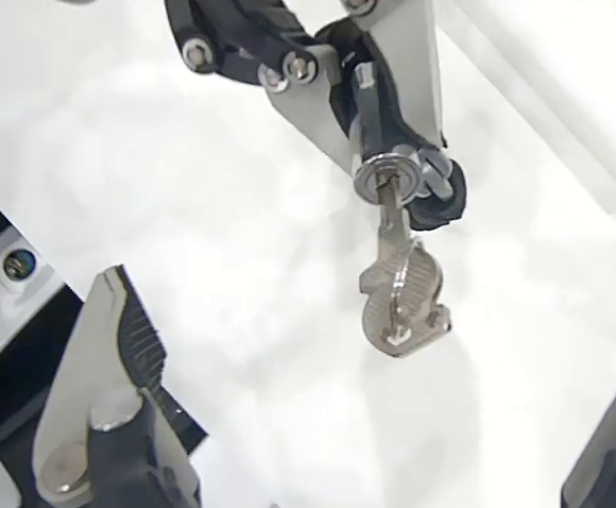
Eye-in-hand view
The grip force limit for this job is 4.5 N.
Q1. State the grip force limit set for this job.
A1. 4.5 N

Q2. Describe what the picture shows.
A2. Black and silver robotic gripper fingers hold a small metal lock cylinder with keys in it above a plain white surface, with another gripper jaw at the lower left.

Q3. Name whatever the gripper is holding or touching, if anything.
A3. a metal lock cylinder with keys

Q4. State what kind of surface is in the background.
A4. a plain white surface

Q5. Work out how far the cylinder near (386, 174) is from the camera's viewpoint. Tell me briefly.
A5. 15.0 centimetres.

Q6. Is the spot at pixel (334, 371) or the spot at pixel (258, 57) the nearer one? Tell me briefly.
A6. The spot at pixel (258, 57).

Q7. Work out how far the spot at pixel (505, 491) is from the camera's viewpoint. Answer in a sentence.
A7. It's 41.5 centimetres away.

